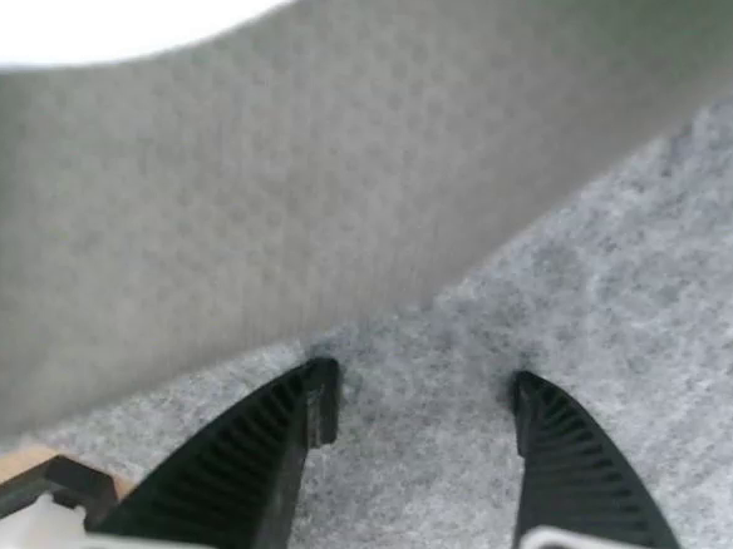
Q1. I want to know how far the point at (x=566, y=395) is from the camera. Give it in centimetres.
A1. 10.5

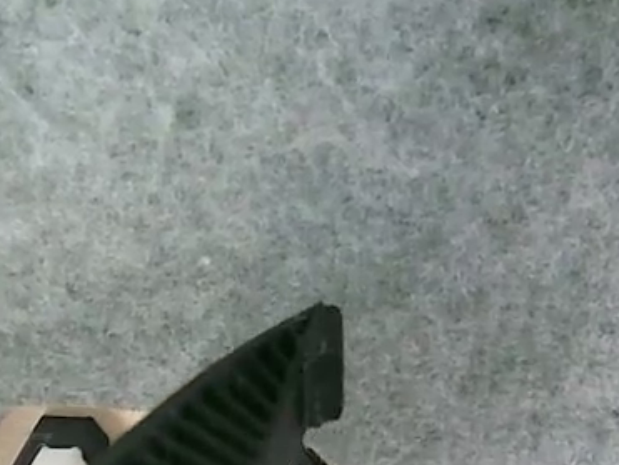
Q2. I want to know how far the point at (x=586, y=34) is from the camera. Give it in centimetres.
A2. 15.3

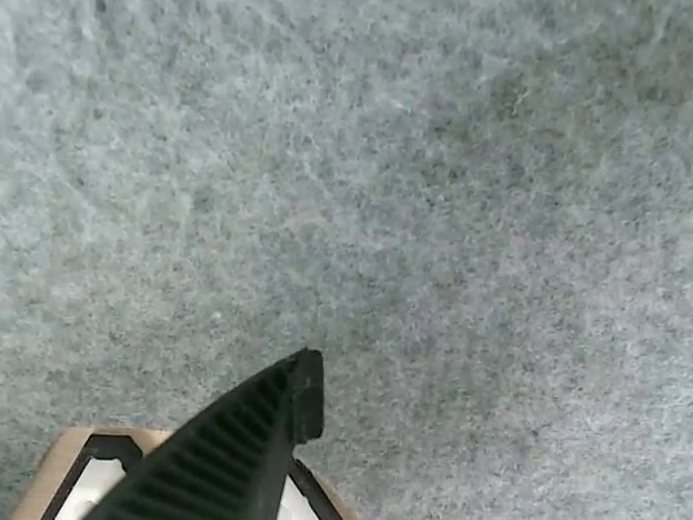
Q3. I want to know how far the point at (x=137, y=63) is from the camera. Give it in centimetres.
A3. 15.5

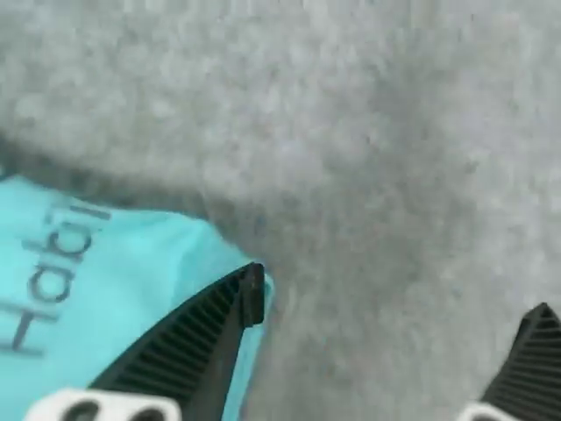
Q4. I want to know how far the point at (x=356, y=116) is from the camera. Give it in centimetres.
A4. 18.2

